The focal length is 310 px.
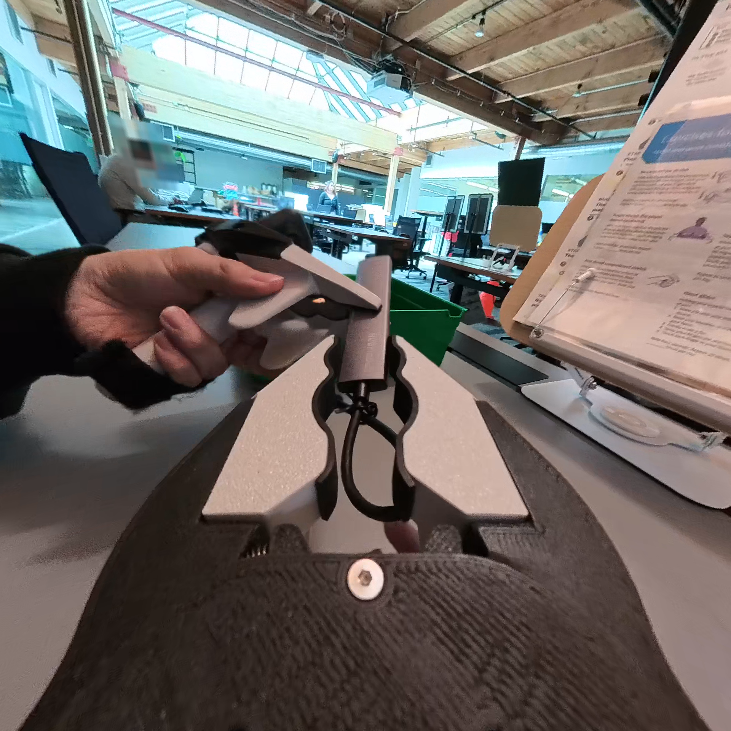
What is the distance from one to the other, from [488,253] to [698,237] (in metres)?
4.64

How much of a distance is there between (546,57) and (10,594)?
7265mm

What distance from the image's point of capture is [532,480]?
0.07m

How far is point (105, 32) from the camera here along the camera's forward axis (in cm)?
405.3

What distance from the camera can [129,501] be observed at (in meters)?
0.21

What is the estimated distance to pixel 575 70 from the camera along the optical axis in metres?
4.67

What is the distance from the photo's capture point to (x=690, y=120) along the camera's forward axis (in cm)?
33.4

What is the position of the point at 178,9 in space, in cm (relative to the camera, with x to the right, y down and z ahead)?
(-252.6, -481.7, 414.8)

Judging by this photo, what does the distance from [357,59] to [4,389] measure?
6377 millimetres

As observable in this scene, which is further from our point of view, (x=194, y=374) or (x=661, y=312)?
(x=661, y=312)

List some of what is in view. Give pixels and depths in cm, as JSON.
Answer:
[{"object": "table", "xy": [646, 542], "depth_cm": 24.3}, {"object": "hub", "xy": [366, 316], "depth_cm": 15.7}]

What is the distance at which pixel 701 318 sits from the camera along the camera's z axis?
27.7cm

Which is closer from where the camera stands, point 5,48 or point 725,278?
point 725,278

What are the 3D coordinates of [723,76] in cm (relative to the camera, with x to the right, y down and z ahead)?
(38.7, -31.2, 33.1)

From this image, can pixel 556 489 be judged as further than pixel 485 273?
No

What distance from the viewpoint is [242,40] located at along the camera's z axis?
190.63 inches

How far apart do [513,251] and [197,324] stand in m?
2.12

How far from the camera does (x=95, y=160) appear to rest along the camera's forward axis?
176.83 inches
